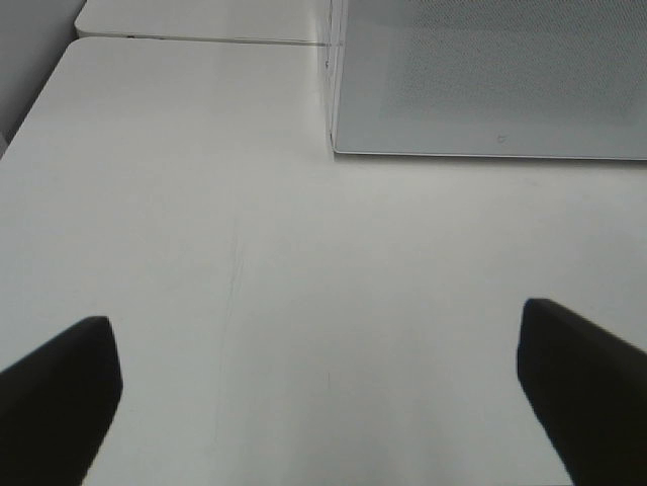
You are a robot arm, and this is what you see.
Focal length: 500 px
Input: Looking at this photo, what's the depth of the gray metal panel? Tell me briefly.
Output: Depth: 45.8 centimetres.
